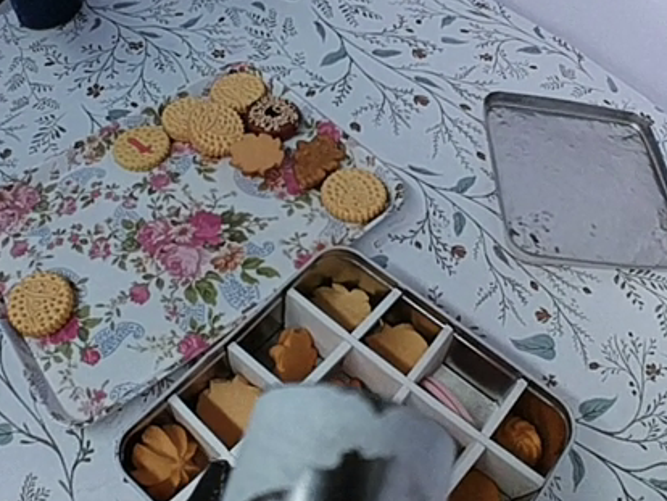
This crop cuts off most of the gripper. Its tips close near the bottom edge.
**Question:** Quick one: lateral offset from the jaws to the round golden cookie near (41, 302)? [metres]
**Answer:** Left by 0.178 m.

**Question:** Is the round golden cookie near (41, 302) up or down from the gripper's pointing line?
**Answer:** Down.

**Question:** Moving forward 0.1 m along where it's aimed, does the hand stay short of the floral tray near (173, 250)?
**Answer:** Yes.

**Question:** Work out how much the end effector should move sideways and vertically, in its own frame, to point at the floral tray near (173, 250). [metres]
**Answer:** Left by 0.094 m; down by 0.104 m.

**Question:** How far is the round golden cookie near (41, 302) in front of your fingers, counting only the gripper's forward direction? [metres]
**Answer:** About 0.213 m.

